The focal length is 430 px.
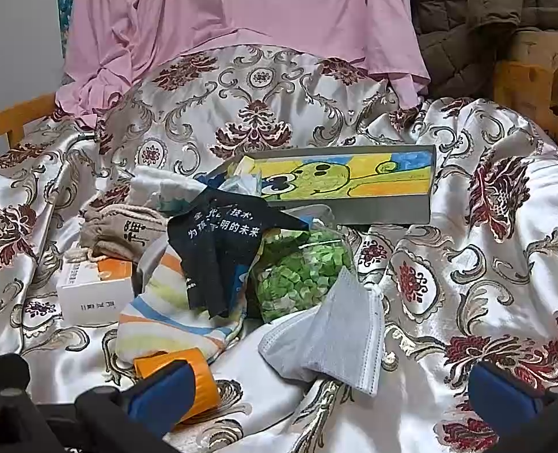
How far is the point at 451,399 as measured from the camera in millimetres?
255

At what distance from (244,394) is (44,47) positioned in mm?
1596

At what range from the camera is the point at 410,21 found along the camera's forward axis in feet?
2.907

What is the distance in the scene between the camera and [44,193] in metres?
0.584

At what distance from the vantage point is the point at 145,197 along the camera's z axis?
1.427 feet

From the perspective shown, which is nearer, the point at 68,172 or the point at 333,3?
the point at 68,172

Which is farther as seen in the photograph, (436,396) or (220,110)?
(220,110)

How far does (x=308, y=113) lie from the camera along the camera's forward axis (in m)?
0.829

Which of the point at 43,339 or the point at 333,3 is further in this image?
the point at 333,3

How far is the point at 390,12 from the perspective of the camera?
0.884 metres

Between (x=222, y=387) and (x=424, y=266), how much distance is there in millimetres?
222

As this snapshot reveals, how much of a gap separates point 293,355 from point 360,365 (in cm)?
4.9

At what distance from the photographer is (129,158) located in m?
0.796

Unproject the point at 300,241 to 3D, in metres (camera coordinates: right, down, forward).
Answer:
(0.019, 0.013, 0.373)

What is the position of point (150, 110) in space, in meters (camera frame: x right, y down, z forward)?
(-0.277, -0.249, 0.863)

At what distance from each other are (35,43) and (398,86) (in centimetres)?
134.0

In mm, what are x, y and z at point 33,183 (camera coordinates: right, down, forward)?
(-376, -71, 573)

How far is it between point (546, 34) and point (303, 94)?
0.499 m

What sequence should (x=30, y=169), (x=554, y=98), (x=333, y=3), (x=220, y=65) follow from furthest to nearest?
1. (x=333, y=3)
2. (x=220, y=65)
3. (x=30, y=169)
4. (x=554, y=98)

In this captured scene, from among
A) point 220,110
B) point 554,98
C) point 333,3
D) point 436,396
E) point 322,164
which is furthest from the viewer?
point 333,3

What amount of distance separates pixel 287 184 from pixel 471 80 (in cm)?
49.5

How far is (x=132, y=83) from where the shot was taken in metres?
1.177

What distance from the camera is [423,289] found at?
1.197 ft
